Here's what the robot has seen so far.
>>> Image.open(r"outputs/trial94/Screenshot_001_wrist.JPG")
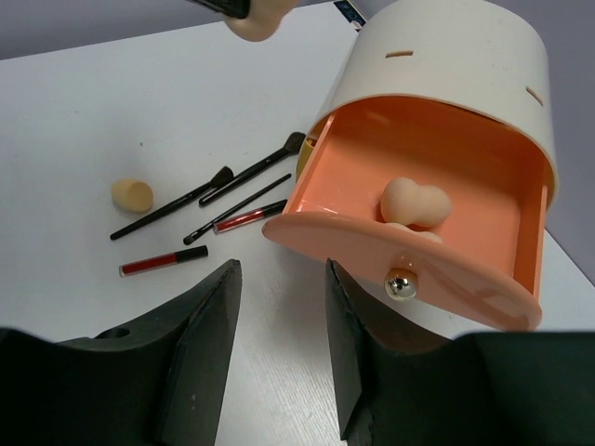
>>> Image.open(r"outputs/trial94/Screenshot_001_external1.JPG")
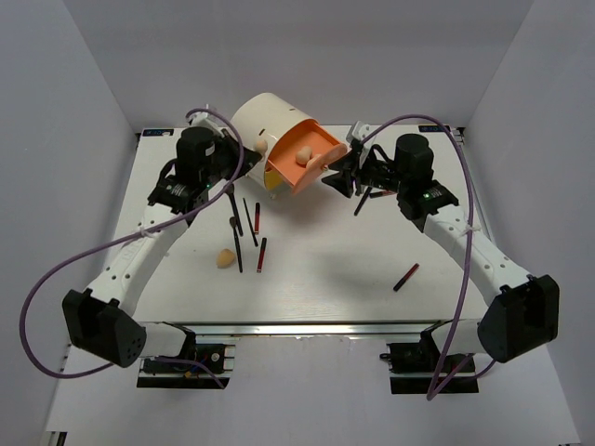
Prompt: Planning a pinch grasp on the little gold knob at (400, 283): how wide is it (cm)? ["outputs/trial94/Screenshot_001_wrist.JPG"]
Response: 2 cm.

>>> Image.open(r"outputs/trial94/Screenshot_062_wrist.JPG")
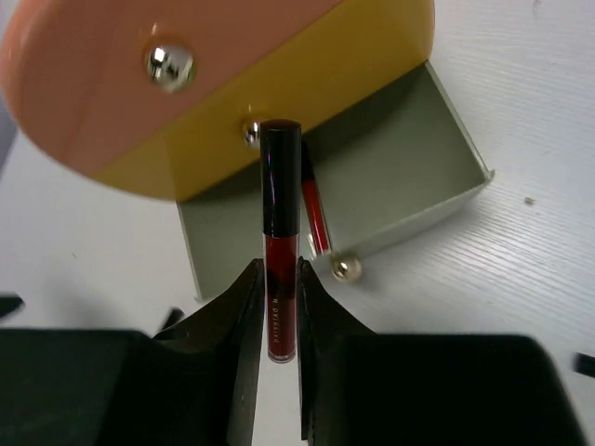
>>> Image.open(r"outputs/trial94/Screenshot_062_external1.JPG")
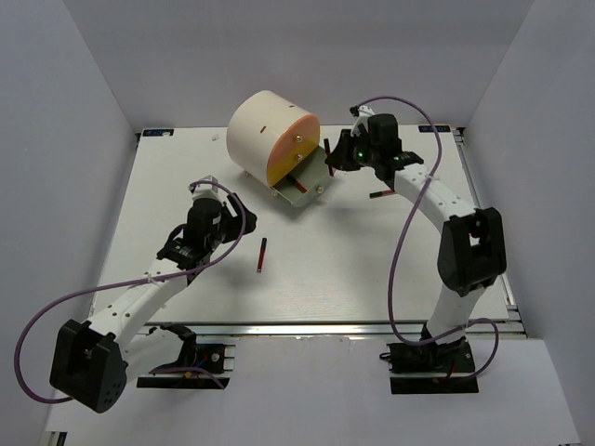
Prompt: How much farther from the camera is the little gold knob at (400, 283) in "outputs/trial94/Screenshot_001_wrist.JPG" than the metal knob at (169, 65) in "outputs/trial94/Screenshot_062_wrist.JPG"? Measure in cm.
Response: 9 cm.

